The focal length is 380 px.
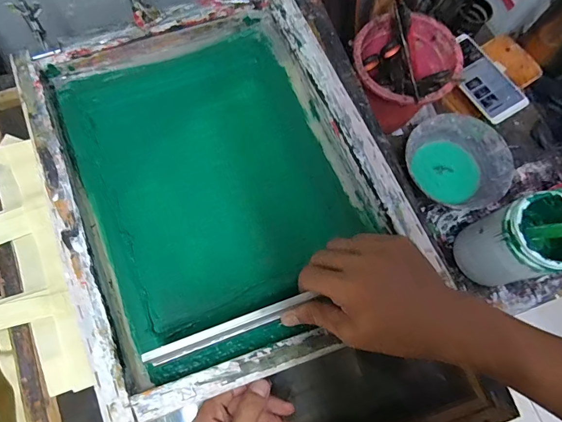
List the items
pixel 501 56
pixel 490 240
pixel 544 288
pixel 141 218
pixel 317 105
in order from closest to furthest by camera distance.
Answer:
pixel 141 218 < pixel 317 105 < pixel 490 240 < pixel 544 288 < pixel 501 56

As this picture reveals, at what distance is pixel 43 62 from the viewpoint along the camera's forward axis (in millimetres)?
446

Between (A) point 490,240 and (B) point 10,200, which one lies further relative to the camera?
(A) point 490,240

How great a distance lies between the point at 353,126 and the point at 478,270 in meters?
0.30

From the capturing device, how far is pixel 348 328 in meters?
0.29

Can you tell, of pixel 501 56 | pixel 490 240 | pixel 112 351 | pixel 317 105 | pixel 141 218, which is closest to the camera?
pixel 112 351

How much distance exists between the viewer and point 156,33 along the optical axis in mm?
484

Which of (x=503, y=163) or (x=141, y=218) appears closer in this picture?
(x=141, y=218)

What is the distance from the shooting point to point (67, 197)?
0.37 m

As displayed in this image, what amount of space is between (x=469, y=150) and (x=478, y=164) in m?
0.03

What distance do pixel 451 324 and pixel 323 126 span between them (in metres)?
0.28

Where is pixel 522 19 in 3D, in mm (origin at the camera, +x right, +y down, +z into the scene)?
(402, -319, 751)

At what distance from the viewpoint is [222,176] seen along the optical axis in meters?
0.45

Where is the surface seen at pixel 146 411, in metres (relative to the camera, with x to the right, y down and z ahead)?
(-0.119, 0.177, 0.306)

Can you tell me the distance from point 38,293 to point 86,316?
0.339ft

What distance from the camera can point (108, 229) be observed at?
40.4 cm

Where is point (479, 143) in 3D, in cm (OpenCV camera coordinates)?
(30.4, -10.1, 66.2)

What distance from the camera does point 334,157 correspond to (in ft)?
1.58

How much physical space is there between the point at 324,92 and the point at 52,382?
1.460 feet

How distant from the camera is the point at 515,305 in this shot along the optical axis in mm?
618

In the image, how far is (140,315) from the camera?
1.221 ft

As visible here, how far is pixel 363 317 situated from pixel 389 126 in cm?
44.9

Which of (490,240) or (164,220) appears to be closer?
(164,220)
